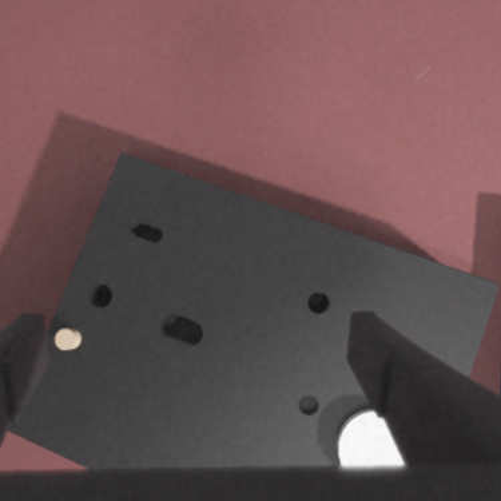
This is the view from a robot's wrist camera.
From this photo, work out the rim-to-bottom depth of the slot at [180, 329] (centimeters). 1 centimetre
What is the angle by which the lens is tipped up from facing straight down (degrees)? 8 degrees
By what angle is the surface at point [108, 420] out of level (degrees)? 0 degrees
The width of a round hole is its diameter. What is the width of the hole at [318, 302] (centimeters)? 1 centimetre
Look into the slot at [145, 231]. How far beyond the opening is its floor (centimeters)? 1 centimetre
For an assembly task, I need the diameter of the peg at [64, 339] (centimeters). 1 centimetre
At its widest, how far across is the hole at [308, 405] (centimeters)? 1 centimetre
